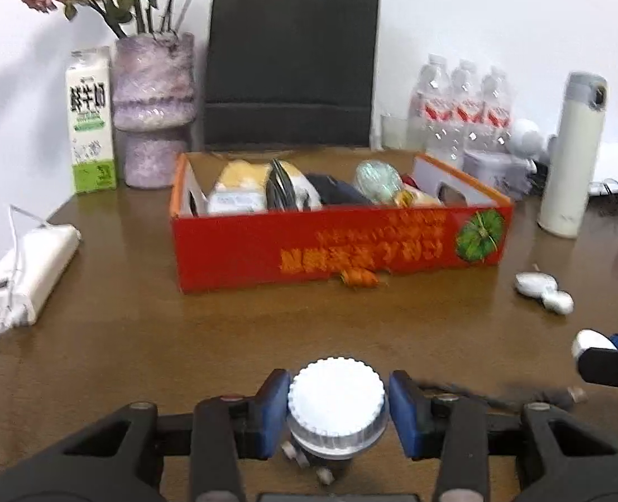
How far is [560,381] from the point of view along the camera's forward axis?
0.249m

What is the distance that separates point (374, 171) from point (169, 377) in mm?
364

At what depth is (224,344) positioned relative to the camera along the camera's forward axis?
28.5cm

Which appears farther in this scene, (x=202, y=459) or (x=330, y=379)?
(x=330, y=379)

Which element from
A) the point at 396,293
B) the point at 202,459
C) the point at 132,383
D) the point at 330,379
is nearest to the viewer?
the point at 202,459

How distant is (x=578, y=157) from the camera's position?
457mm

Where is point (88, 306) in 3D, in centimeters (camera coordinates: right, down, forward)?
(-19.0, 4.4, 32.1)

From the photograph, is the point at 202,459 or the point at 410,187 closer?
the point at 202,459

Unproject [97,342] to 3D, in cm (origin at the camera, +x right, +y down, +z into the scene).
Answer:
(-15.9, 6.5, 27.8)

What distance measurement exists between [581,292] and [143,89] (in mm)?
614

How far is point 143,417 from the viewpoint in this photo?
0.286 feet

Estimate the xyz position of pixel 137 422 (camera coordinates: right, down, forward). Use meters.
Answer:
(-0.040, 0.038, 0.084)

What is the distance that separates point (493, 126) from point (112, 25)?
670 mm

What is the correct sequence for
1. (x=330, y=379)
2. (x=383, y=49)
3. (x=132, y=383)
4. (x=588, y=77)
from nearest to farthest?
(x=330, y=379), (x=132, y=383), (x=588, y=77), (x=383, y=49)

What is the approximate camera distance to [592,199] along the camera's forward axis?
69.5 centimetres

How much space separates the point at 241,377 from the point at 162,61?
1.562 feet

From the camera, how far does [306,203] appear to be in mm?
424

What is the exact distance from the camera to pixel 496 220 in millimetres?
382

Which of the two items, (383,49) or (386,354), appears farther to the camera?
(383,49)

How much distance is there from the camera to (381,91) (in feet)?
2.313

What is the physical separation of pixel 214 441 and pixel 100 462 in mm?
25

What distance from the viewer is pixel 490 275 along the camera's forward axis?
38.9 cm
